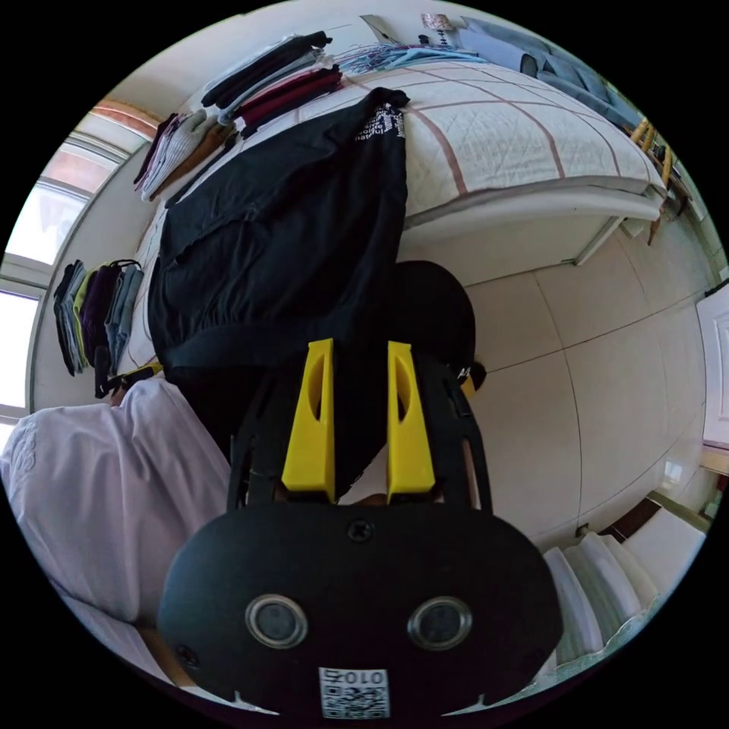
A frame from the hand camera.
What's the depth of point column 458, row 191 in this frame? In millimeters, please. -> That's 212 millimeters.
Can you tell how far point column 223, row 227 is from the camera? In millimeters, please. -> Somewhere near 255 millimeters.
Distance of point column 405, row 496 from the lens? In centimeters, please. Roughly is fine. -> Around 6 centimeters.
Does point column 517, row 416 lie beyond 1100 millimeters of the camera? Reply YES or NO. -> NO
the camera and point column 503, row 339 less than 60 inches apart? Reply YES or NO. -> YES
